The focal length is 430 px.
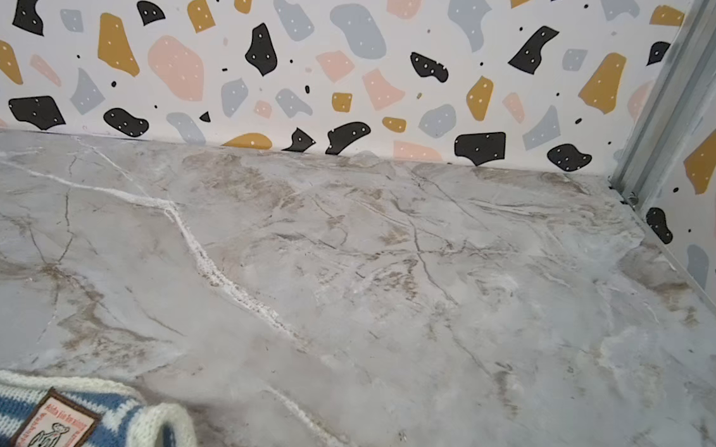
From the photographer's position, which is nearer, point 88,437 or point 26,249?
point 88,437

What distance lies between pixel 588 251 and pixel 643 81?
21.4cm

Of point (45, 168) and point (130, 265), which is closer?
point (130, 265)

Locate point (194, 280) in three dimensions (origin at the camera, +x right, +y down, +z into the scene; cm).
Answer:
(-11.2, 3.7, 28.5)

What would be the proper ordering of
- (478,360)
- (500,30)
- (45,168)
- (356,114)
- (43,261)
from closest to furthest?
(478,360) → (43,261) → (45,168) → (500,30) → (356,114)

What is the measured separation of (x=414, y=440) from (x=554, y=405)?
0.271ft

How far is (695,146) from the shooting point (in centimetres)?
43.7

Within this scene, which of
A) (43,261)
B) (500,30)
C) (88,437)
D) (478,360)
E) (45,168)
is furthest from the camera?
(500,30)

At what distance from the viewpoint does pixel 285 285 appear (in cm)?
28.8

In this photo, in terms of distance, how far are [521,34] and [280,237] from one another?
301 mm

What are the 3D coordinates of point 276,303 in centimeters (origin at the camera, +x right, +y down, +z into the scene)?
(-5.4, 5.0, 27.3)

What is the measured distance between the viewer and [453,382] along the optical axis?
0.234m

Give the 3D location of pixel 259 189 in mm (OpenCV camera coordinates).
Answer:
(-90, -27, 389)

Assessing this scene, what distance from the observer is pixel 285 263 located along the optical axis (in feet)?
1.010

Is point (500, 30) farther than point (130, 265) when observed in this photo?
Yes

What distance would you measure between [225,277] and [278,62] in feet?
0.828

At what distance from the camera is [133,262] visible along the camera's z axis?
0.294 m

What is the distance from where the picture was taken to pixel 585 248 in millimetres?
353

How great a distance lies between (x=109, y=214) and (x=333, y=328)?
0.696ft

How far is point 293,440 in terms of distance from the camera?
19.8 cm

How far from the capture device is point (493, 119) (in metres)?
0.479

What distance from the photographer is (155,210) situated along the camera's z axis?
34.9 cm

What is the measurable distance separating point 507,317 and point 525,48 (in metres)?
0.280
